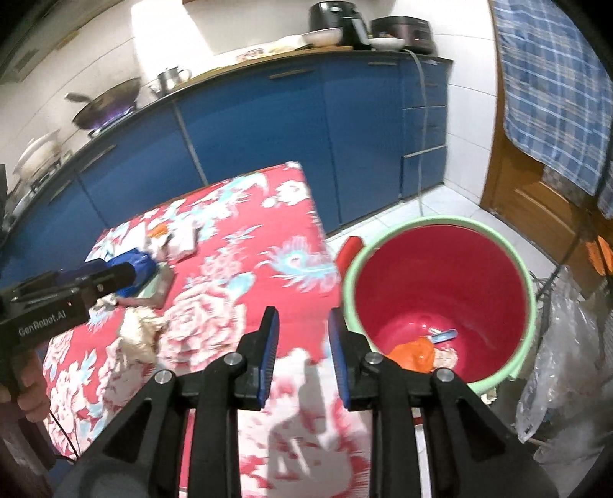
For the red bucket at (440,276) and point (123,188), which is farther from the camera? point (123,188)
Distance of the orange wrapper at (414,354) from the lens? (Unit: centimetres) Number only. 36.3
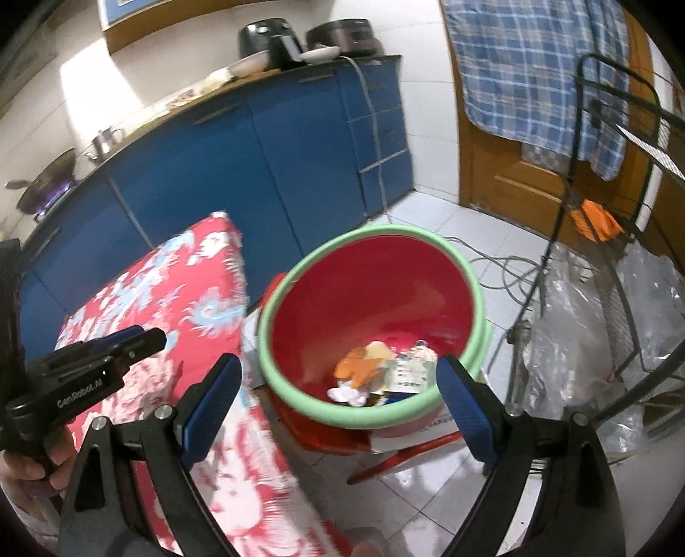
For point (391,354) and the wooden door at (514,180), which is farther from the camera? wooden door at (514,180)
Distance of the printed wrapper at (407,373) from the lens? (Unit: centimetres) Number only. 37.4
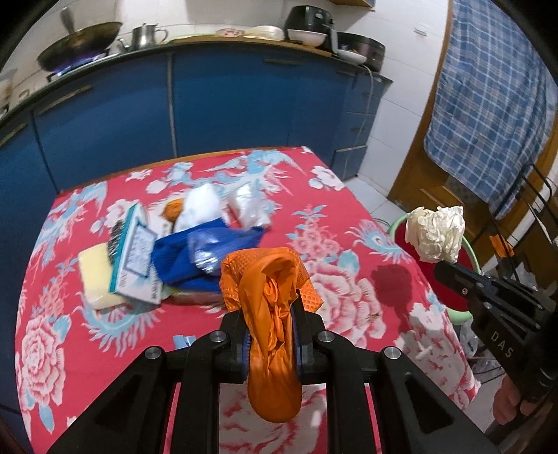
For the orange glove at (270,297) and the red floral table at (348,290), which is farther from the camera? red floral table
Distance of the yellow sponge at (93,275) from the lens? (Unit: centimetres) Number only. 16.4
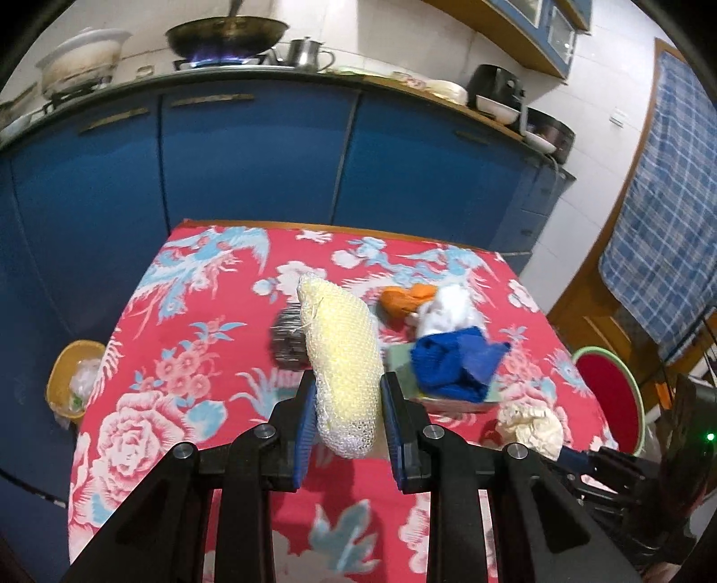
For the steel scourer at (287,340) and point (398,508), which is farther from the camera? steel scourer at (287,340)
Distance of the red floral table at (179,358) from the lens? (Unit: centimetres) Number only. 20.7
